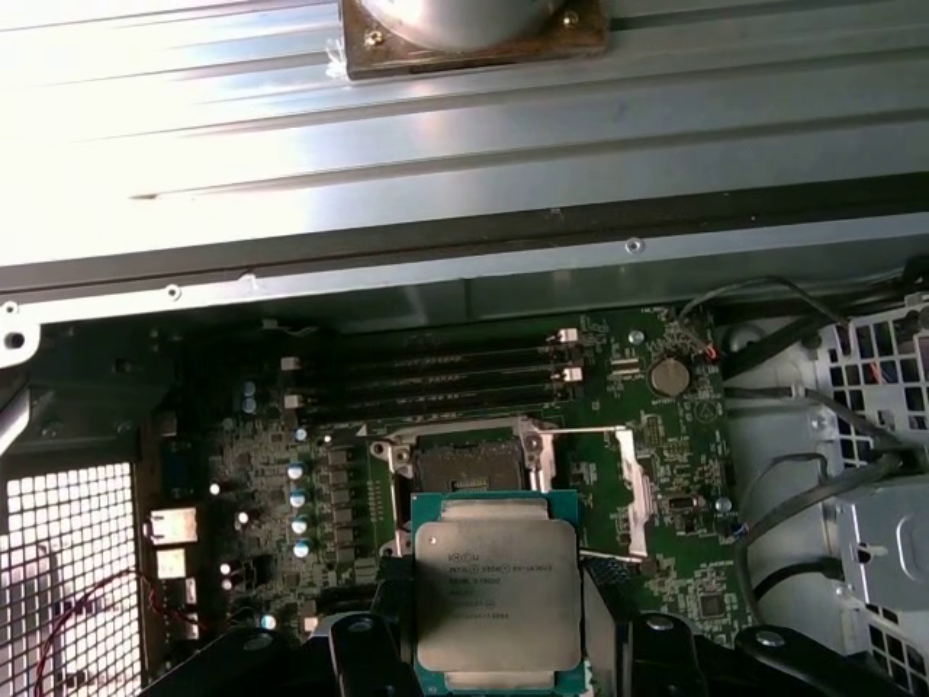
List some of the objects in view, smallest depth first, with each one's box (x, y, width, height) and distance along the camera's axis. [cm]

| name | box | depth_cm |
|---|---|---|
| metal cpu socket | [415, 505, 167, 185] | 14.6 |
| black cable | [724, 388, 175, 56] | 29.4 |
| black cable | [753, 558, 90, 42] | 30.7 |
| green motherboard | [206, 308, 543, 337] | 31.3 |
| black ram slot | [302, 350, 266, 35] | 31.4 |
| black ram slot | [322, 335, 248, 31] | 31.4 |

